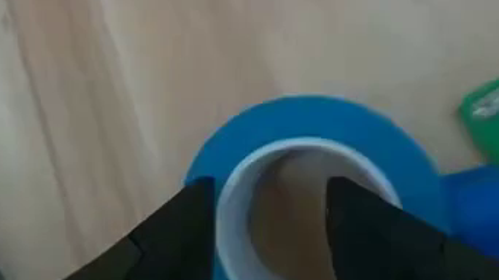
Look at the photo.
The gripper's vertical error to the blue tape roll at pixel [323, 117], expressed in its own frame, is eighteen millimetres up.
For the fingers to line up with the blue tape roll at pixel [323, 117], the hand should shift eleven millimetres to the right.
